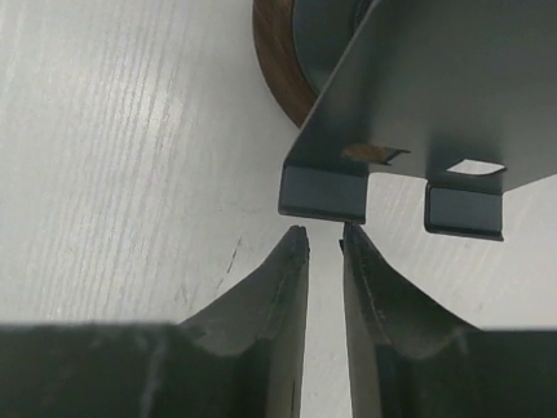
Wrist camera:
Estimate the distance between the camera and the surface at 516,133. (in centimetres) The surface at 516,133 sits about 9.9 cm away.
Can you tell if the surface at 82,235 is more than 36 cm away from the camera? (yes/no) No.
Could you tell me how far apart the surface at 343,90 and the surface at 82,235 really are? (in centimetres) Roughly 12.1 cm.
